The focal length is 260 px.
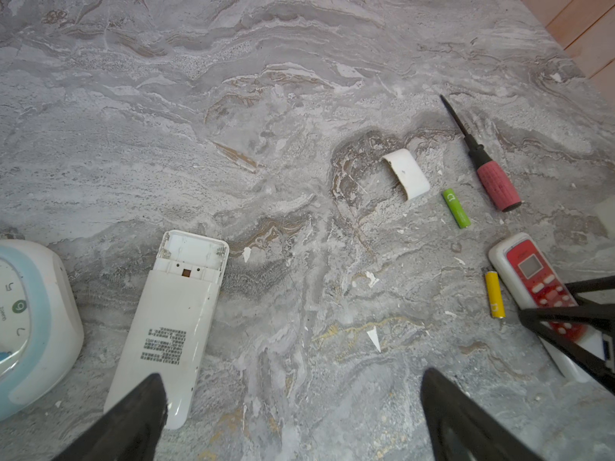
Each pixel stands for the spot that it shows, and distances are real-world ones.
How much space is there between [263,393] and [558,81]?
59.2cm

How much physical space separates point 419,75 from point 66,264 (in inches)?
17.26

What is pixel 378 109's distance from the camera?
0.32 metres

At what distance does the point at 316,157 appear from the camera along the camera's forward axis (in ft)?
0.92

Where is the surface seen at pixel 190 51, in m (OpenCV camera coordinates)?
(-0.132, -0.186, 0.286)

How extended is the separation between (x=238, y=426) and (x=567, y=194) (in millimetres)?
454

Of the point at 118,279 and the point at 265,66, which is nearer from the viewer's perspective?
the point at 118,279

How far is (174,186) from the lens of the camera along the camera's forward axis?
0.23 metres

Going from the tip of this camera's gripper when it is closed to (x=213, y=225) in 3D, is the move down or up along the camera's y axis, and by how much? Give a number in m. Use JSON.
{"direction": "up", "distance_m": 0.057}

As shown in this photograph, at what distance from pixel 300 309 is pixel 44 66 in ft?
1.08

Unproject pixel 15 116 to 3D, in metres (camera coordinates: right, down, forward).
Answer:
(-0.261, -0.096, 0.217)

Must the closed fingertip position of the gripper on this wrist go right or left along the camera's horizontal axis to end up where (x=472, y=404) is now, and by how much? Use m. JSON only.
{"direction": "right", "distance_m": 0.054}

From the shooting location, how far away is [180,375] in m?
0.17

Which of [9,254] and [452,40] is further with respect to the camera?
[452,40]

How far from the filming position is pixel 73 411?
0.16m

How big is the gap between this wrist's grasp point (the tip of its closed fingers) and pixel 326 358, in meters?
0.13

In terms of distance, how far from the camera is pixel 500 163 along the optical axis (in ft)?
1.13

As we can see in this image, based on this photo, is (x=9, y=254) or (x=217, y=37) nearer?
(x=9, y=254)

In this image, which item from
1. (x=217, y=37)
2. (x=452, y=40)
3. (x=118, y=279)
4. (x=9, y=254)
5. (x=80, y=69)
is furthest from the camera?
(x=452, y=40)

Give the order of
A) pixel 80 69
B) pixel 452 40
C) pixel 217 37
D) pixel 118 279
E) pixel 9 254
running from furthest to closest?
pixel 452 40 → pixel 217 37 → pixel 80 69 → pixel 118 279 → pixel 9 254

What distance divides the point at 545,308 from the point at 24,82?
0.53 m

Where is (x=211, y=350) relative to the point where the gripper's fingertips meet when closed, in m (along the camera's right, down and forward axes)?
(-0.069, 0.034, 0.103)

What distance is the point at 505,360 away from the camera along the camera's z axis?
0.25 m

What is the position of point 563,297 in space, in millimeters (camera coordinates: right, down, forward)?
(253, 63, 272)

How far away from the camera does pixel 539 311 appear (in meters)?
0.26

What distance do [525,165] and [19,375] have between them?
519 millimetres

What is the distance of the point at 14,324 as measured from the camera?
0.14m
